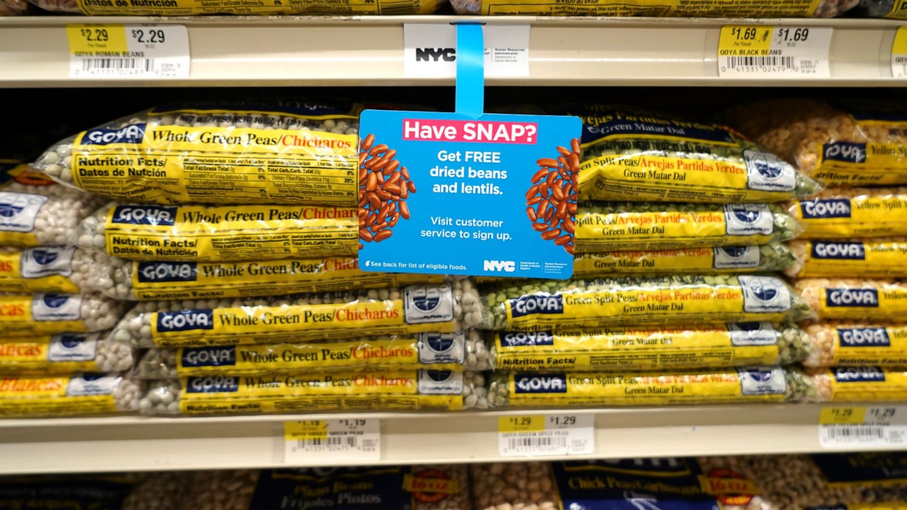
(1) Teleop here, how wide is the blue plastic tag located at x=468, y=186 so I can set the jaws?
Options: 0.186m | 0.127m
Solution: 0.127m
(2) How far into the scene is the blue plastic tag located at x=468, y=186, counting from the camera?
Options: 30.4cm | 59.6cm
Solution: 30.4cm
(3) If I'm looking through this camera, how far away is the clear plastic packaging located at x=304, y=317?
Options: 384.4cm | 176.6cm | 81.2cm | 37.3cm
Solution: 37.3cm
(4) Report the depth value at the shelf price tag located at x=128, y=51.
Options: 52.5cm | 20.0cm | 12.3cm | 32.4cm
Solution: 32.4cm
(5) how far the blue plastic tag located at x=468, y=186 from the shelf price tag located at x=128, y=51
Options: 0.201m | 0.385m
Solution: 0.201m
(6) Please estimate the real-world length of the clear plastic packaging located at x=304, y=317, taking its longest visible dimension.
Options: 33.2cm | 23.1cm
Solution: 23.1cm
